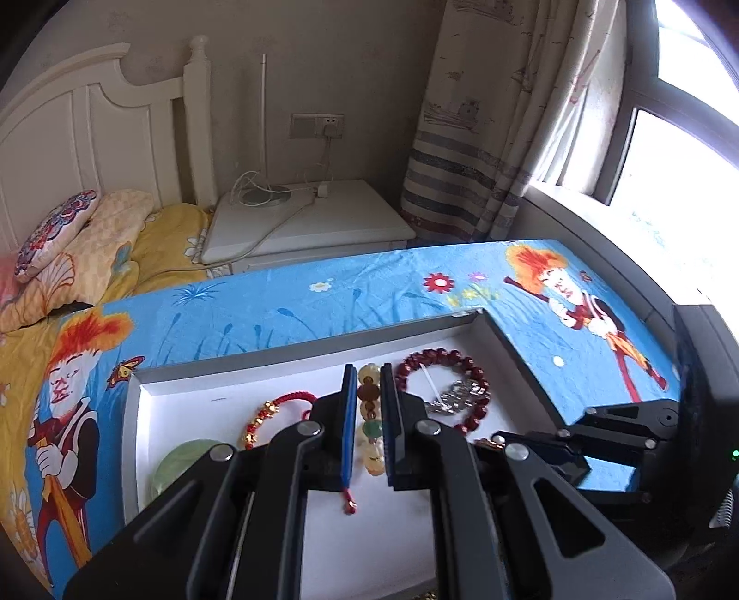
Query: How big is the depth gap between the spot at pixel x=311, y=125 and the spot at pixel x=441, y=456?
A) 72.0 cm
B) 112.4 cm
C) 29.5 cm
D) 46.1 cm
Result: A
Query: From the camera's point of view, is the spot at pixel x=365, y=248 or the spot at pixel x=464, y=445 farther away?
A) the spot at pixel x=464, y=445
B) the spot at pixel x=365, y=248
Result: B
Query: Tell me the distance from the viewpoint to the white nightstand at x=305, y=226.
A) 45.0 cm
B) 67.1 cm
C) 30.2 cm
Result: B
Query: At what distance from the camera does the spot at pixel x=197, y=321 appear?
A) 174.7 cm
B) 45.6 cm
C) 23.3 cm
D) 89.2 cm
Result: C
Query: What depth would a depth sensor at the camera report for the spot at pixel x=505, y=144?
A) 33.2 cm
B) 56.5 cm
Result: B
